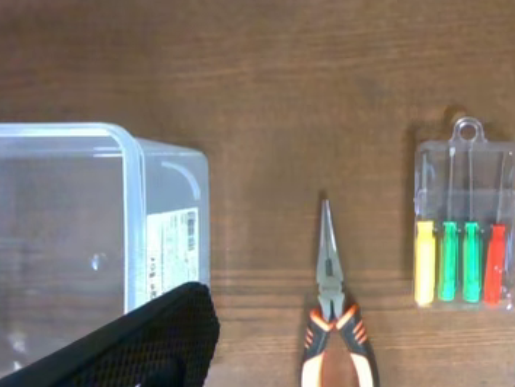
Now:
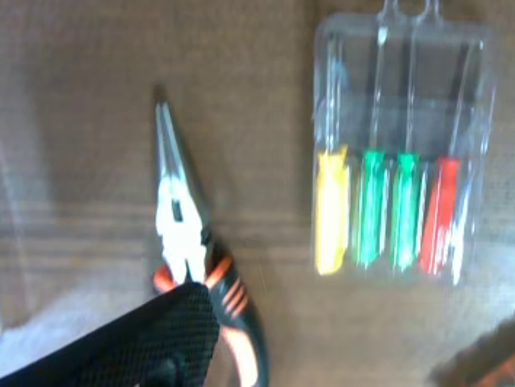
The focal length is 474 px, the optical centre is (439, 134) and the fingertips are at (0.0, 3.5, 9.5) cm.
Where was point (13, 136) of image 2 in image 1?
[237, 226]
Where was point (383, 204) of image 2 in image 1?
[457, 256]
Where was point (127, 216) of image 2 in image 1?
[294, 277]
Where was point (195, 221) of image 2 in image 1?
[339, 275]
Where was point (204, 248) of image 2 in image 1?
[342, 294]
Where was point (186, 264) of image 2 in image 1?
[332, 303]
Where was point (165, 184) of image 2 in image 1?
[323, 250]
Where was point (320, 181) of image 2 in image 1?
[418, 241]
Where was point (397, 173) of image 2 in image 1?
[465, 235]
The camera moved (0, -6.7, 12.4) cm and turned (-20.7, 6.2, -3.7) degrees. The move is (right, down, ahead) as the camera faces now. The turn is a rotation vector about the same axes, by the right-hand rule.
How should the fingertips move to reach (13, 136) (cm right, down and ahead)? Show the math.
In image 1: (237, 226)
Lens distortion: small
Corrected for the turn = (237, 226) rotated by (20.7, -6.2, 3.7) degrees = (172, 37)
Disparity in x = 172 − 13 = 159 px
Pixels from centre = 172 − 439 = -267 px
Depth = (focal length × move right − pixels from centre × move ahead) ÷ disparity = (474 × 0 − (-267) × 12.4) ÷ 159 = (0 − (-3310.8)) ÷ 159 = 3310.8 ÷ 159 = 20.8 cm
Right of the camera ≈ -18.9 cm
Down from the camera ≈ 0.0 cm
From the fingertips = (right, down, depth) − fingertips = (-18.9, 0.0, 20.8) − (0.0, 3.5, 9.5) = (-18.9, -3.5, 11.3) cm
Between the fingers? no
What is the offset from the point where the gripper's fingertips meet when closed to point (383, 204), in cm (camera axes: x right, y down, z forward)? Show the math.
In image 1: (457, 256)
Lens distortion: small
Corrected for the turn = (457, 256) rotated by (20.7, -6.2, 3.7) degrees = (403, 81)
Disparity in y = 81 − 204 = -123 px
Pixels from centre = 81 − 134 = -53 px
Depth = (focal length × move down − pixels from centre × move ahead) ÷ disparity = (474 × (-6.7) − (-53) × 12.4) ÷ (-123) = (-3175.8 − (-657.2)) ÷ (-123) = -2518.6 ÷ (-123) = 20.5 cm
Right of the camera = (x − centre x) × depth ÷ focal length = (383 − 439) × 20.5 ÷ 474 = -2.4 cm
Down from the camera = (y − centre y) × depth ÷ focal length = (204 − 134) × 20.5 ÷ 474 = 3.0 cm
From the fingertips = (right, down, depth) − fingertips = (-2.4, 3.0, 20.5) − (0.0, 3.5, 9.5) = (-2.4, -0.5, 11.0) cm
Between the fingers? no
